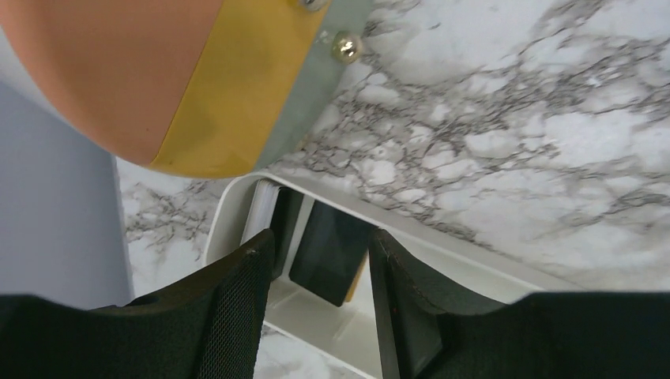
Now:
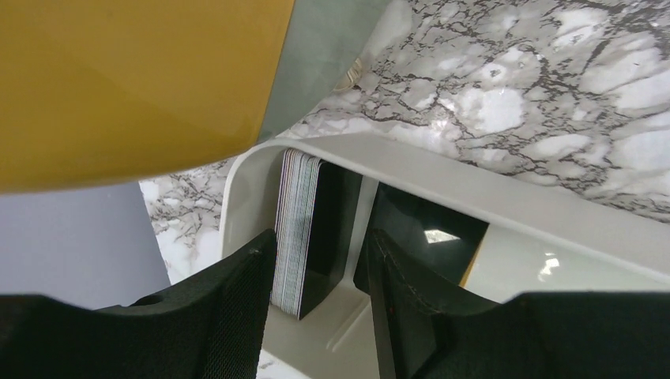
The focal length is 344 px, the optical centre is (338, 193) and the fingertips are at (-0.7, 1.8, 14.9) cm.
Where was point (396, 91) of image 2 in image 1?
[326, 155]
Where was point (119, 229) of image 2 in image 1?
[93, 237]
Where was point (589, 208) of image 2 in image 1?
[429, 229]
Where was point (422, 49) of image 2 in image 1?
[343, 133]
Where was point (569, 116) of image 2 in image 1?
[416, 179]
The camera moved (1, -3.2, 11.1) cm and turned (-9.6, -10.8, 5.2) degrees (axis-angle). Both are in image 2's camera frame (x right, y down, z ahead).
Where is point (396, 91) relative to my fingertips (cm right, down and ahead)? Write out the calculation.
Same point in image 1: (326, 155)
Lens distortion: small
With the camera's turn undone = (326, 155) rotated by (9.6, 10.8, -5.2) degrees = (386, 92)
Disparity in x = 386 - 396 = -10 px
Pixels from centre = 386 - 338 = 48 px
Depth = (focal length × move right - pixels from centre × move ahead) / disparity = (344 × 1 - 48 × 11.1) / (-10) = (344 - 532.8) / (-10) = -188.8 / (-10) = 18.9 cm
Right of the camera = (x - centre x) × depth / focal length = (396 - 338) × 18.9 / 344 = 3.2 cm
Down from the camera = (y - centre y) × depth / focal length = (91 - 193) × 18.9 / 344 = -5.6 cm
Offset = (right, down, depth) - fingertips = (3.2, -5.6, 18.9) - (-0.7, 1.8, 14.9) = (3.9, -7.4, 4.0) cm
Between the fingers? no
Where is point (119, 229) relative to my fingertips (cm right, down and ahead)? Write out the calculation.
Same point in image 1: (93, 237)
Lens distortion: small
With the camera's turn undone = (93, 237) rotated by (9.6, 10.8, -5.2) degrees = (184, 194)
Disparity in x = 184 - 119 = 65 px
Pixels from centre = 184 - 338 = -154 px
Depth = (focal length × move right - pixels from centre × move ahead) / disparity = (344 × 1 - (-154) × 11.1) / 65 = (344 - (-1709.4)) / 65 = 2053.4 / 65 = 31.6 cm
Right of the camera ≈ -20.4 cm
Down from the camera ≈ 3.3 cm
Offset = (right, down, depth) - fingertips = (-20.4, 3.3, 31.6) - (-0.7, 1.8, 14.9) = (-19.7, 1.5, 16.7) cm
Between the fingers? no
